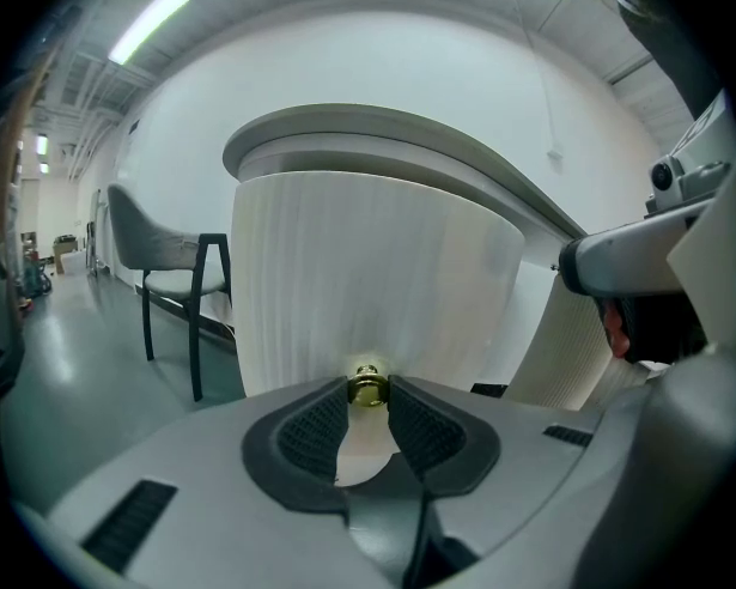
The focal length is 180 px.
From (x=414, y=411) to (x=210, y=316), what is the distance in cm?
133.9

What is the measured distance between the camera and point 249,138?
118 mm

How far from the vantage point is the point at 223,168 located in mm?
698

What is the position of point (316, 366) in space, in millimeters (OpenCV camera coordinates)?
(-34, 48, 113)

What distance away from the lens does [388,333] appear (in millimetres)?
109

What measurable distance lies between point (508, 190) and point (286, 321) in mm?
228

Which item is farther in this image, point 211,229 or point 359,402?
point 211,229

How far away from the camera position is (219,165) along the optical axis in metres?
0.695

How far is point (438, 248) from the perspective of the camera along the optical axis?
99 millimetres

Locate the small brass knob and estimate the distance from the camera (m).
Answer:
[366, 389], 0.099 m

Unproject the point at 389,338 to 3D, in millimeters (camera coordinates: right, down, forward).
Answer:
(13, 27, 109)

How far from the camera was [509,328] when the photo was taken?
75.1 centimetres

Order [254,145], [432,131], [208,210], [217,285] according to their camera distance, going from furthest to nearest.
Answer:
[208,210] → [217,285] → [254,145] → [432,131]

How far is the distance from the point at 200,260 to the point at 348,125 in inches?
25.97

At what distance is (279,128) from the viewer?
0.108 meters

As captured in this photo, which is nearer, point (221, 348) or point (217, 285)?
point (217, 285)

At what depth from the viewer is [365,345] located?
0.110 metres

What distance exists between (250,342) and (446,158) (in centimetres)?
21.0
